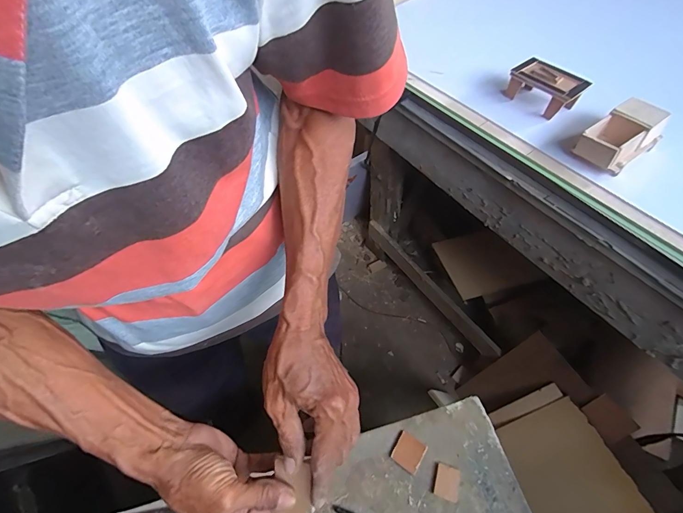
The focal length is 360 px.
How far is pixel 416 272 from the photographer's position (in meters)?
1.125

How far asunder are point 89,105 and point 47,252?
3.77 inches

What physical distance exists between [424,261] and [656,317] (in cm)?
83.3

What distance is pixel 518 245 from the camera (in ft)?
2.222

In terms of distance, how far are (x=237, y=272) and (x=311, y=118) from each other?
16.3 cm

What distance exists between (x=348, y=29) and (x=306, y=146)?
112 millimetres

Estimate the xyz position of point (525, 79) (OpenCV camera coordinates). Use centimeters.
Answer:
(30.4, -29.2, 58.9)

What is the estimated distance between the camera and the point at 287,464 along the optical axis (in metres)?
0.309

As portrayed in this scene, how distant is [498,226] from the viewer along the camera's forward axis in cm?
69.7

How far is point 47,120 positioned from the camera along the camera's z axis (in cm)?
15.4

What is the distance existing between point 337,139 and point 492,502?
48.7 centimetres

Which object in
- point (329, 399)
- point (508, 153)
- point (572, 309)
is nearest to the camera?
point (329, 399)

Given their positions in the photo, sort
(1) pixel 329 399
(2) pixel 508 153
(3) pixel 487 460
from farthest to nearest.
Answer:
1. (2) pixel 508 153
2. (3) pixel 487 460
3. (1) pixel 329 399

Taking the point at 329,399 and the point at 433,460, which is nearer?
the point at 329,399

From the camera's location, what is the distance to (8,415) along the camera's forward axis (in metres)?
0.273

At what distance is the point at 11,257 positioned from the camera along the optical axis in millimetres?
195

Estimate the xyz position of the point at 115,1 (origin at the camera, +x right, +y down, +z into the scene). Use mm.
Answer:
(-86, -98, 140)

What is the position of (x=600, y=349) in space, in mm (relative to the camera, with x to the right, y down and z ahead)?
(736, 265, 1013)

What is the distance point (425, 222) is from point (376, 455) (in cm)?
95.2

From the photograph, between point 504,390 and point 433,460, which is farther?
point 504,390

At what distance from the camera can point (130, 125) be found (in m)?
0.171

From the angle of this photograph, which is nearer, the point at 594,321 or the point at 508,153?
the point at 508,153

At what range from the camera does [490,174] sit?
61.8 centimetres
